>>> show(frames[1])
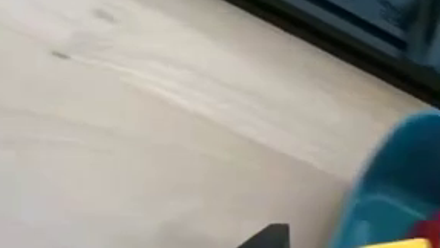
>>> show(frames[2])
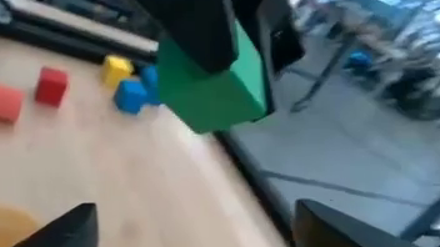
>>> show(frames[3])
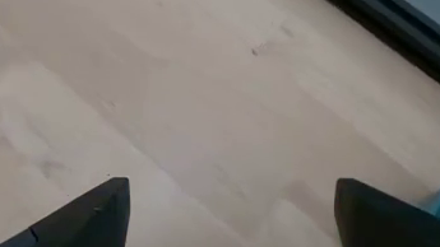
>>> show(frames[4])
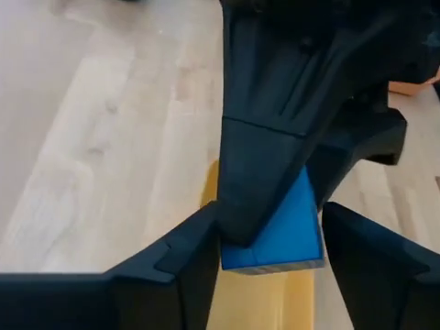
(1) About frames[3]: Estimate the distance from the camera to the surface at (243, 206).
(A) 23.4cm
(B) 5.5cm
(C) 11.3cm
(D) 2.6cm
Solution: (A)
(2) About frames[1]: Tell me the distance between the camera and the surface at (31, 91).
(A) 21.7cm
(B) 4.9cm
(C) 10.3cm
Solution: (A)
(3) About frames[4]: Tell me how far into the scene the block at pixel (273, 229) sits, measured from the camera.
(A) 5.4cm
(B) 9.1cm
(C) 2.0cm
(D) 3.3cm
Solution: (B)
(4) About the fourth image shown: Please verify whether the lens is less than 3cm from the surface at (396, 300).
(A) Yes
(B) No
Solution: (B)
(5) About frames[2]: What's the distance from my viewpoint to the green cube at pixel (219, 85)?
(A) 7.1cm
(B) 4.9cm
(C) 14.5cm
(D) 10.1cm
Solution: (C)
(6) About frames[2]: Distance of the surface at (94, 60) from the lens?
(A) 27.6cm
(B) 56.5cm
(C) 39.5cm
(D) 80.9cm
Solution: (B)
